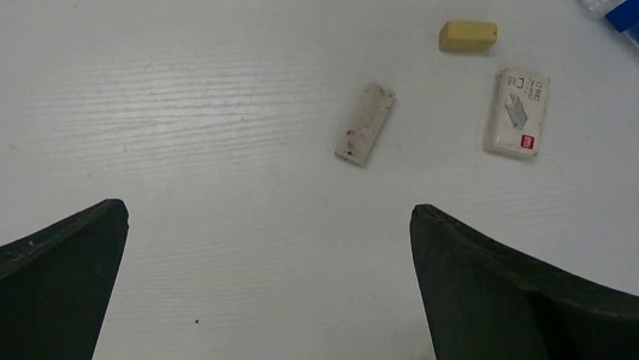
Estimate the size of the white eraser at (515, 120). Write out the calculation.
Real size: about 5.6 cm
Endpoints: (509, 155), (526, 71)
Size in the image = sqrt((526 - 509)^2 + (155 - 71)^2) = 86 px
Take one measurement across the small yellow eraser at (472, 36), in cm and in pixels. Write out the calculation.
Real size: about 3.5 cm
Endpoints: (439, 36), (496, 36)
Size in the image = 496 - 439 = 57 px
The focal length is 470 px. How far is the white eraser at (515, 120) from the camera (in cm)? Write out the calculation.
Distance = focal length * real size / size in the image = 470 * 5.6 / 86 = 30.6 cm
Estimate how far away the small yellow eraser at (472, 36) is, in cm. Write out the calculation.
Distance = focal length * real size / size in the image = 470 * 3.5 / 57 = 28.9 cm
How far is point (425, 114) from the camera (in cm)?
31.8
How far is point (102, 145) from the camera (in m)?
0.323
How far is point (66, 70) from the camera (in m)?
0.331
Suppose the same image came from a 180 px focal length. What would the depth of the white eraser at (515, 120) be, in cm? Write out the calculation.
Distance = focal length * real size / size in the image = 180 * 5.6 / 86 = 11.7 cm
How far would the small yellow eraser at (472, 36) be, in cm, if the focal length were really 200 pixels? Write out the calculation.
Distance = focal length * real size / size in the image = 200 * 3.5 / 57 = 12.3 cm
